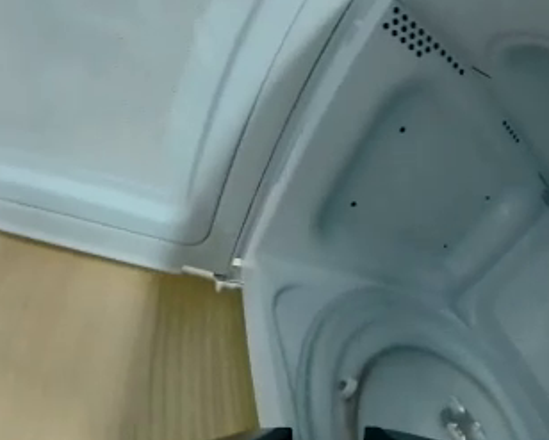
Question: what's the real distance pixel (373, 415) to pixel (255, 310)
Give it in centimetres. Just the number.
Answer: 9.6

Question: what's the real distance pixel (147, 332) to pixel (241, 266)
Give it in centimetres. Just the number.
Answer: 8.1

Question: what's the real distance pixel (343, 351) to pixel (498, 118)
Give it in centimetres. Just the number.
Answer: 19.8

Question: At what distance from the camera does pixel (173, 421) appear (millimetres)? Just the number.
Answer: 121

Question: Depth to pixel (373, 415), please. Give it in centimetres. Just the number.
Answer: 11.4

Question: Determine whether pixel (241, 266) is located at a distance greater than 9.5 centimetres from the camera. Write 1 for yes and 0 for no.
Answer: 1

